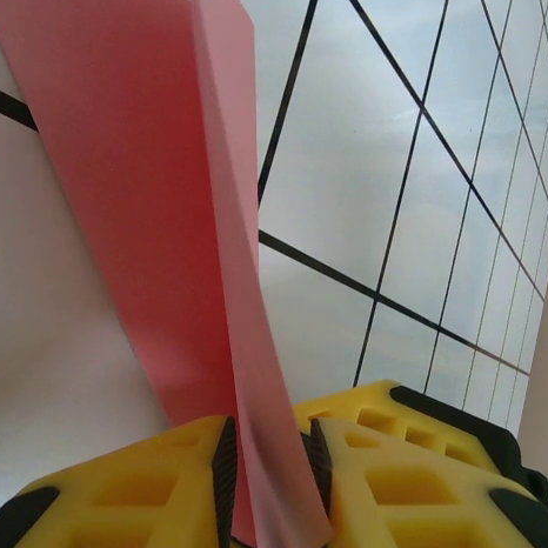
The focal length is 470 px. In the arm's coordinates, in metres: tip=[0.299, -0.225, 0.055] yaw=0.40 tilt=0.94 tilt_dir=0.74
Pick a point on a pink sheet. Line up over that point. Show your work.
Pink sheet: pixel (102, 54)
Spot straight below the gripper: (135, 379)
Offset right in the image ~ -0.005 m
Offset up in the image ~ 0.079 m
Image right, in the arm's axes = (cos(yaw), sin(yaw)) = (cos(0.40), sin(0.40)) = (0.921, 0.389)
Image up, in the arm's axes = (-sin(yaw), cos(yaw)) = (-0.389, 0.921)
Move = offset right * image right + offset up * image up = -0.005 * (0.921, 0.389) + 0.079 * (-0.389, 0.921) = (-0.035, 0.071) m
Target = tip + move = (0.299, -0.225) + (-0.035, 0.071) = (0.264, -0.154) m
Length of the move = sqrt((-0.035)**2 + 0.071**2) = 0.079 m
Lined up before the move (within 0.02 m)? 0.079 >= 0.02, so no
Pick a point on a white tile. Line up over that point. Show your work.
White tile: pixel (335, 178)
Spot straight below the gripper: (135, 379)
Offset right in the image ~ 0.096 m
Offset up in the image ~ 0.052 m
Image right, in the arm's axes = (cos(yaw), sin(yaw)) = (cos(0.40), sin(0.40)) = (0.921, 0.389)
Image up, in the arm's axes = (-sin(yaw), cos(yaw)) = (-0.389, 0.921)
Move = offset right * image right + offset up * image up = 0.096 * (0.921, 0.389) + 0.052 * (-0.389, 0.921) = (0.068, 0.085) m
Target = tip + move = (0.299, -0.225) + (0.068, 0.085) = (0.367, -0.140) m
Length of the move = sqrt(0.068**2 + 0.085**2) = 0.109 m
Lined up before the move (within 0.02 m)? 0.109 >= 0.02, so no
